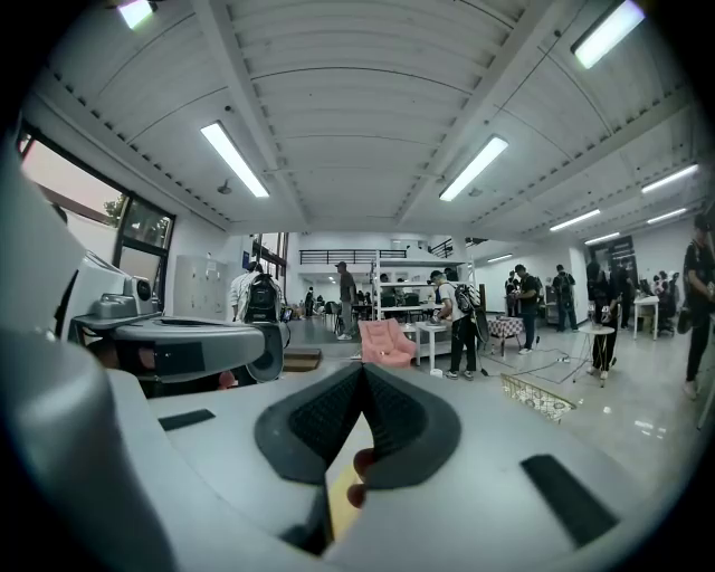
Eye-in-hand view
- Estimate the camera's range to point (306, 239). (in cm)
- Around 553.4 centimeters.
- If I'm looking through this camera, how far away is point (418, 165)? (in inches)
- 77.2 inches or so.
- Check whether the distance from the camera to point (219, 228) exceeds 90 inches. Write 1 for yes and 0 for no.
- 1
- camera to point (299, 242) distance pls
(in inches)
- About 219.1 inches from the camera.
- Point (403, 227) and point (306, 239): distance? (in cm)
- I get 339.3 centimeters.
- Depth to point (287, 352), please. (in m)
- Looks like 2.930 meters.
